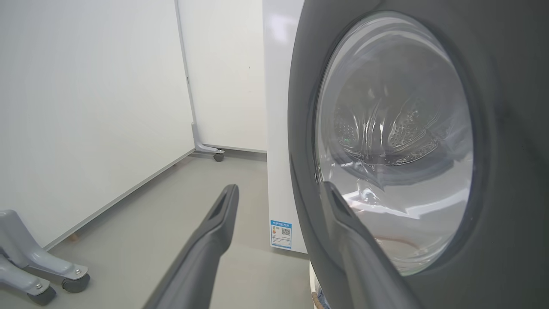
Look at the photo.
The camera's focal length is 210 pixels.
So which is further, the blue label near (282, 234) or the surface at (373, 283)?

blue label near (282, 234)

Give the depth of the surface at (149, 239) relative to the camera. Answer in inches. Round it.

29

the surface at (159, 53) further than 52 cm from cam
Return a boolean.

true

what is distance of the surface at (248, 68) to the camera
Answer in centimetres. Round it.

106

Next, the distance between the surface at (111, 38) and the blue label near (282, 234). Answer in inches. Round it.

34

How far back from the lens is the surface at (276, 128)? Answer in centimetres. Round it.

50

